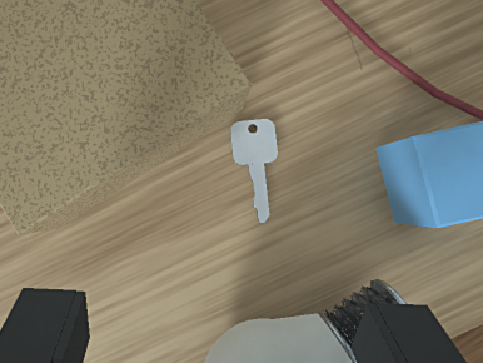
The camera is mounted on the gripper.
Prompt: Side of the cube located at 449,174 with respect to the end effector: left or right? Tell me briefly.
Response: right

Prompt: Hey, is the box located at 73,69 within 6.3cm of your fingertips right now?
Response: No

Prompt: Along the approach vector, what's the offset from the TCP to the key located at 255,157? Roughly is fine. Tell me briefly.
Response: Still 8cm.

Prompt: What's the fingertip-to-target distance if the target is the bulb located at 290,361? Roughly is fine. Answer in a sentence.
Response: That's about 4cm.

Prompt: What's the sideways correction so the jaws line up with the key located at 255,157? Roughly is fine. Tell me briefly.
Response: 2cm to the right.

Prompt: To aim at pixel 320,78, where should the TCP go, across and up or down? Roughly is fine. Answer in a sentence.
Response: Move the gripper 5cm to the right and 4cm up.

